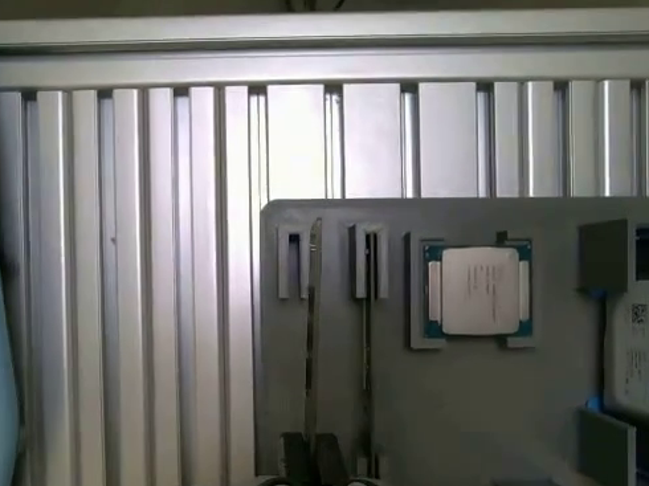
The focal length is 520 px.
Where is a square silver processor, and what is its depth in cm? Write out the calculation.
Pixel: (478, 286)
Edge pixels: (429, 291), (529, 291)
Apparent span = 529 - 429 = 100 px
True span ≈ 4.8 cm
Distance from the camera = focal length × true span / apparent span = 520 × 4.8 / 100 = 25.0 cm
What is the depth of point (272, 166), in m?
0.271
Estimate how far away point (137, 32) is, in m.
0.269
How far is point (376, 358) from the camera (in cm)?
26.5
